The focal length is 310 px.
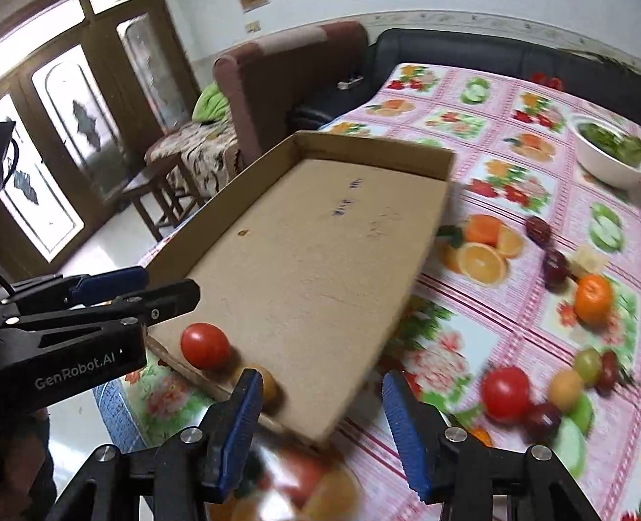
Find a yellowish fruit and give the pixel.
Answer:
[267,387]

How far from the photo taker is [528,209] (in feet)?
0.850

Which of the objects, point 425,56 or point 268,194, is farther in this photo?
point 425,56

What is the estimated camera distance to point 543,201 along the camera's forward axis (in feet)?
0.861

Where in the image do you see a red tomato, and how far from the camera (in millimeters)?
(205,346), 181 millimeters

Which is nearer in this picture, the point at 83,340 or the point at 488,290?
the point at 83,340

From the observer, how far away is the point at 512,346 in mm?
171

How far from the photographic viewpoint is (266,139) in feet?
4.536

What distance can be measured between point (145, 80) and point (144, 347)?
10.899ft

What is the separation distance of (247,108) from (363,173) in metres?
1.127

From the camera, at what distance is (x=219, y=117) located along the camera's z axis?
215.7 cm

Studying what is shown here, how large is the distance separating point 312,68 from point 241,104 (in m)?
0.433

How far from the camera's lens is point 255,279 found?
25.3 centimetres

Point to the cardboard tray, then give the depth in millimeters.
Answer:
[329,262], 250 millimeters

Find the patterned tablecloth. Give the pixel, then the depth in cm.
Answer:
[536,165], 30.7 cm

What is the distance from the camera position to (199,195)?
187.4 cm

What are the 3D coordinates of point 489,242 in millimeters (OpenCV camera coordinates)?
(148, -20, 240)

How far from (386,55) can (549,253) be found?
1.614 m

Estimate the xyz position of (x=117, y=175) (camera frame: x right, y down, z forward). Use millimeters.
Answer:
(-1988, -905, 2467)

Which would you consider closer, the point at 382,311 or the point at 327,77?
the point at 382,311

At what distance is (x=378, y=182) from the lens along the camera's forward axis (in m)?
0.321
